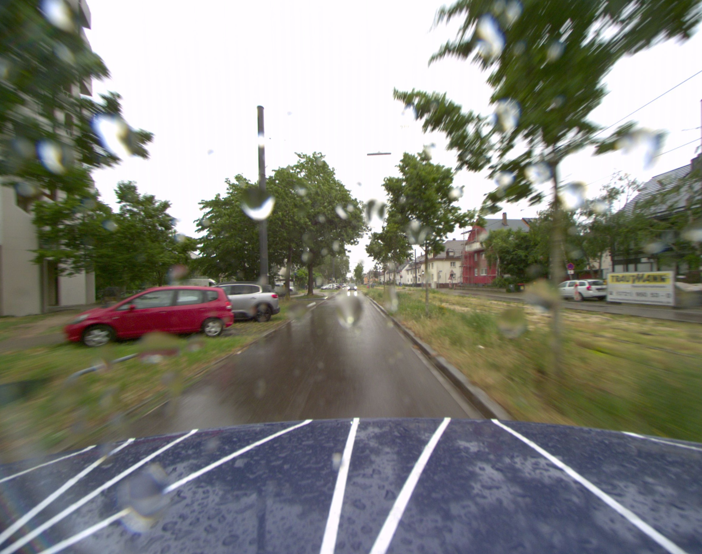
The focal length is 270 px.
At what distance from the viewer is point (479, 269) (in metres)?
46.5

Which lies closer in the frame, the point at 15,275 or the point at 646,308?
the point at 15,275

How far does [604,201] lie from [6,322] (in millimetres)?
39776

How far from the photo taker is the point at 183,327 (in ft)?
24.7

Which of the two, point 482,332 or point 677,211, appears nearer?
point 482,332

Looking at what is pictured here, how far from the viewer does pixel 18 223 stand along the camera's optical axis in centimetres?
1203

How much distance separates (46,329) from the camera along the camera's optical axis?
32.2 feet

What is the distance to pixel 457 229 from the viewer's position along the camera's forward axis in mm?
9091

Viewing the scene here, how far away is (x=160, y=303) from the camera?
7.37 m

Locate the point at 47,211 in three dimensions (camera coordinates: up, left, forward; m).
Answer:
(2.75, 12.73, 11.69)

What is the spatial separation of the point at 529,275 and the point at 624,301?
20.3m

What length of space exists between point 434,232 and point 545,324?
5732mm

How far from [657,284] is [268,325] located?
1977 centimetres

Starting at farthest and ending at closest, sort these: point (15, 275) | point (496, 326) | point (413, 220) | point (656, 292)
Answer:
point (656, 292) > point (15, 275) > point (413, 220) > point (496, 326)

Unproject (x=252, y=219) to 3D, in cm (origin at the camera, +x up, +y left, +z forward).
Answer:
(363, 628, 1743)

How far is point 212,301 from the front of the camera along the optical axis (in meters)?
9.20

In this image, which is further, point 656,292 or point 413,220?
point 656,292

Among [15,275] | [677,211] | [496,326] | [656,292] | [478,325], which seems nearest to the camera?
[496,326]

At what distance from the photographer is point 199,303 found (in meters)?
8.98

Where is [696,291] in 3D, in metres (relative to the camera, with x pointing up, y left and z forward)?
(-0.69, -17.18, 12.98)

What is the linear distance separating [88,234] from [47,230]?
1553mm

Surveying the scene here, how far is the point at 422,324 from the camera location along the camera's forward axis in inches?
343

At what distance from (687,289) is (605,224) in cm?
923
